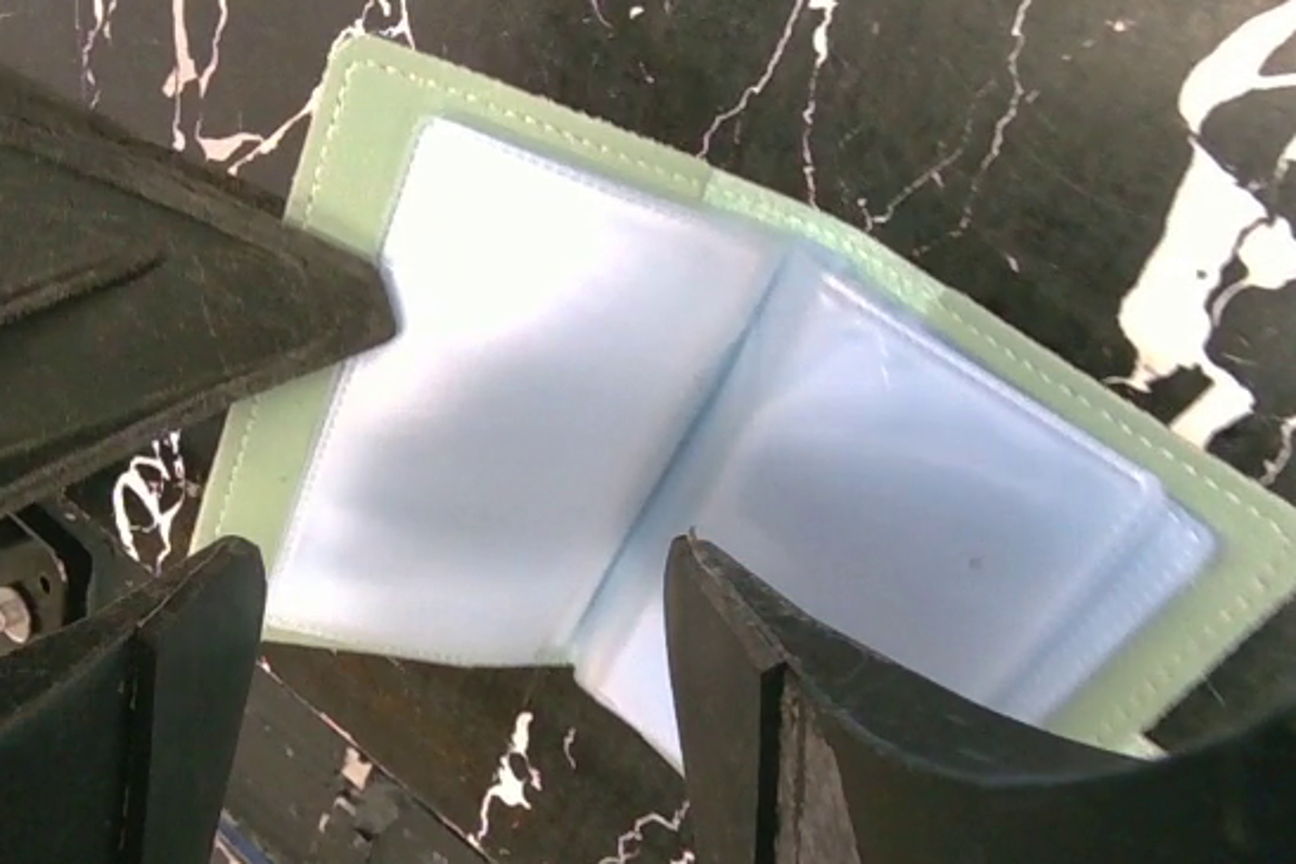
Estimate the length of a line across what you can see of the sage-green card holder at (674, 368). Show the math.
Actual span ≈ 13.3 cm
Opposite edges: (370, 352), (1251, 630)
Span in the image = √((1251 − 370)² + (630 − 352)²) = 924 px
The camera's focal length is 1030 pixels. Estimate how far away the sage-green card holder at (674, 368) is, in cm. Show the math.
Distance from the camera = focal length × actual span / span in the image = 1030 × 13.3 / 924 = 14.8 cm
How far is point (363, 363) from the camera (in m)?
0.158
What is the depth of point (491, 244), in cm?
15.2
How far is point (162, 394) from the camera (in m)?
0.146
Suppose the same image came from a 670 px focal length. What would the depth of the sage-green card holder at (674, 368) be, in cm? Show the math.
Distance from the camera = focal length × actual span / span in the image = 670 × 13.3 / 924 = 9.6 cm
